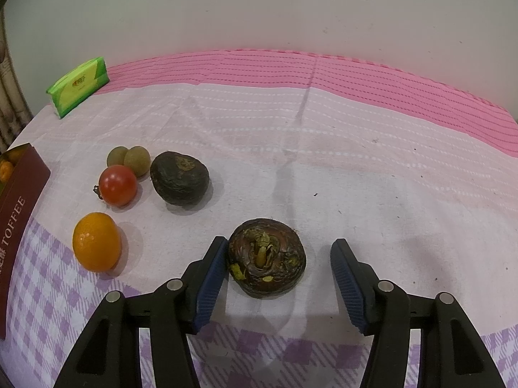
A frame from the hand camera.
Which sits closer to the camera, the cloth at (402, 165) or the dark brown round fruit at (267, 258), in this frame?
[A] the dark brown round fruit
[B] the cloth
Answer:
[A]
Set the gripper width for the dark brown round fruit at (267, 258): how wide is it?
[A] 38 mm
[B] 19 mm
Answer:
[A]
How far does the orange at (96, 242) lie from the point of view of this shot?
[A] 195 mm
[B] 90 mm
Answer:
[B]
